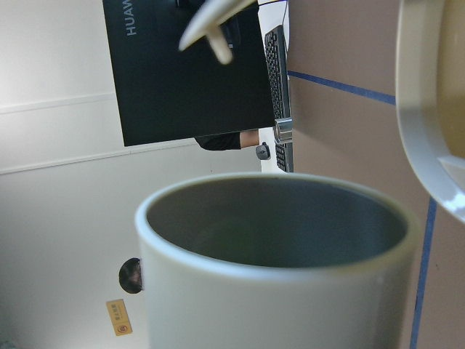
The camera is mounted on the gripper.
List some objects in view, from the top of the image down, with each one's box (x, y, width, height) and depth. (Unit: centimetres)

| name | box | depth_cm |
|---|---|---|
| black Huawei monitor | [103, 0, 171, 146] | 68.1 |
| white cup | [136, 173, 283, 176] | 12.1 |

